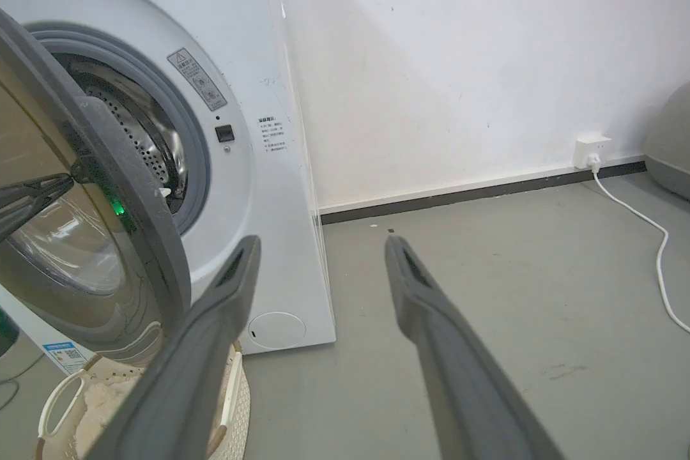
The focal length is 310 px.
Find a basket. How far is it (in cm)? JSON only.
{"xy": [229, 438], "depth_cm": 43.8}
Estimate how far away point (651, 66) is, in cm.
88.1
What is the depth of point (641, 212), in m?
0.873
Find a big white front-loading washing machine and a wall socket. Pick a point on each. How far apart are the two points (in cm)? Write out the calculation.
Big white front-loading washing machine: at (177, 62), depth ~ 39.2 cm
Wall socket: at (591, 144), depth ~ 97.8 cm
Difference in the image plane ~ 106.5 cm
Depth difference = 97.8 - 39.2 = 58.6 cm
Distance = sqrt(difference in the image plane**2 + depth difference**2) = sqrt(106.5**2 + 58.6**2) = 121.6 cm
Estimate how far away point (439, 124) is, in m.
0.953
